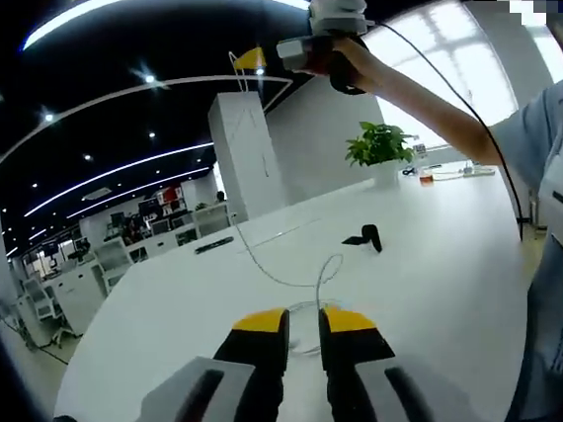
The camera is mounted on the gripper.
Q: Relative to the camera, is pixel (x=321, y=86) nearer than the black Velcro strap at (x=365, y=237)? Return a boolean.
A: False
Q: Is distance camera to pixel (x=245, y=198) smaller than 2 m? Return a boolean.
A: False
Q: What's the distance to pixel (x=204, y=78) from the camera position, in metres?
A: 2.31 m.
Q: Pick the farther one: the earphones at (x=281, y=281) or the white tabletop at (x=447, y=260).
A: The earphones.
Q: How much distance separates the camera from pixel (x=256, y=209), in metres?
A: 2.86 m.
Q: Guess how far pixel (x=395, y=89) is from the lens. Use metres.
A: 0.21 m.
